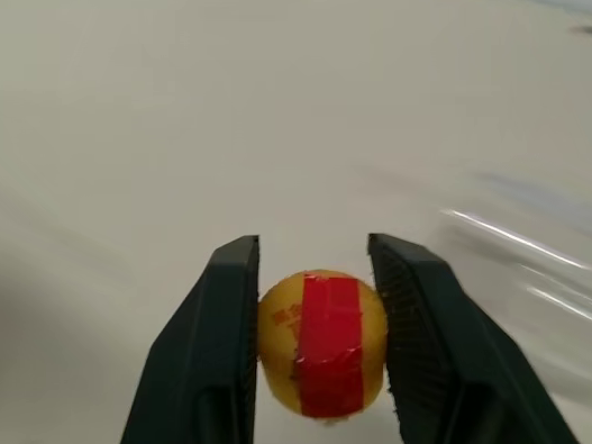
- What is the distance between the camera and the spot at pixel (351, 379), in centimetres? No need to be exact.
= 8
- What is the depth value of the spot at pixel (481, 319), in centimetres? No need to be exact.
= 7
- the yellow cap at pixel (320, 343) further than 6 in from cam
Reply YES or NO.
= NO.
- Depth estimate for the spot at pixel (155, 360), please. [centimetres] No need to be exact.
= 6
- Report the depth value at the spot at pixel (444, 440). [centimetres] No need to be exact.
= 7
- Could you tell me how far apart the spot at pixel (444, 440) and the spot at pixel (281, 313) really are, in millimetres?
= 32
